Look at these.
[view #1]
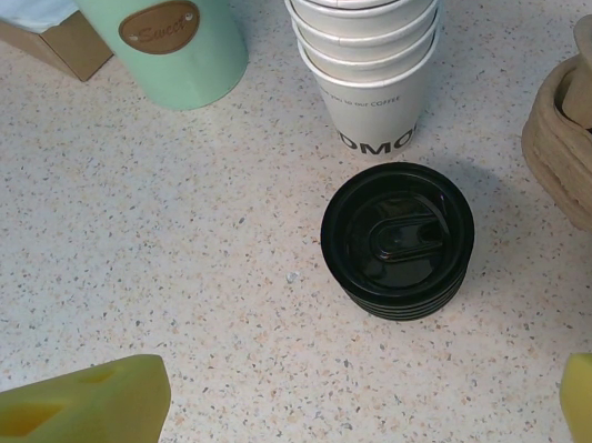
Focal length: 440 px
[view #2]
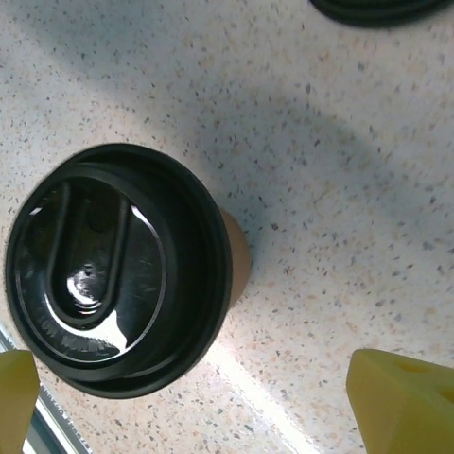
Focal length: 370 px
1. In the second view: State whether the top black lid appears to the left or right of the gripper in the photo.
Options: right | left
left
